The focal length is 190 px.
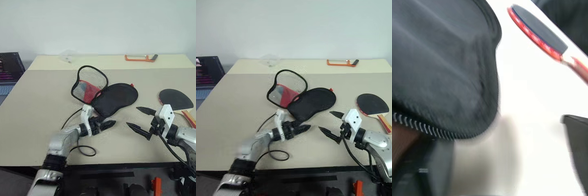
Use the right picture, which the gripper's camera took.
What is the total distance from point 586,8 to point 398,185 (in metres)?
1.010

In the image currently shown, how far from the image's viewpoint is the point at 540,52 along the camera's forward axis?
0.328 m

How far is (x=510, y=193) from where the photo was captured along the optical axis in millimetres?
115

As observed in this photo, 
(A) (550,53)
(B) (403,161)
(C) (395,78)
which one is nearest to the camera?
(B) (403,161)

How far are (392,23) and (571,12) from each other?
35.99 inches

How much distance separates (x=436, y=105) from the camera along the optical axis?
0.301ft

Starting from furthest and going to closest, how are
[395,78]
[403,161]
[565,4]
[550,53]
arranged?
[565,4] → [550,53] → [395,78] → [403,161]

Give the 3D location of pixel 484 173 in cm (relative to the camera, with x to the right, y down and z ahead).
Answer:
(-0.3, 4.5, 11.3)

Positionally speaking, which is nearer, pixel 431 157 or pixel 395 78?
pixel 431 157

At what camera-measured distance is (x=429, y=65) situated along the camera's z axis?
11.5 centimetres

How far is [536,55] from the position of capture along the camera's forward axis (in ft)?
1.026

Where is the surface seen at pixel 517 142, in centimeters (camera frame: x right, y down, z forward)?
(2.2, 3.4, 14.9)

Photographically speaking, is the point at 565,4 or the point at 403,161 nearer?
the point at 403,161

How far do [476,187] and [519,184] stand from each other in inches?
1.31

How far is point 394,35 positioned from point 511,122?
10.3cm

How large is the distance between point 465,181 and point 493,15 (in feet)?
0.748

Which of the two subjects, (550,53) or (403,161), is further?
(550,53)

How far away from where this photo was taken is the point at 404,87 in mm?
89

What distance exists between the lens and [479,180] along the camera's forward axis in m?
0.108

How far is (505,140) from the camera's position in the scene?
0.142 meters

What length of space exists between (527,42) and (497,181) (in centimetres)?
26.0

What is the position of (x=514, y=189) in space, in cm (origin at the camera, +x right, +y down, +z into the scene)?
(1.5, 5.7, 11.8)

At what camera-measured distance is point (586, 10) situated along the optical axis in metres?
0.854
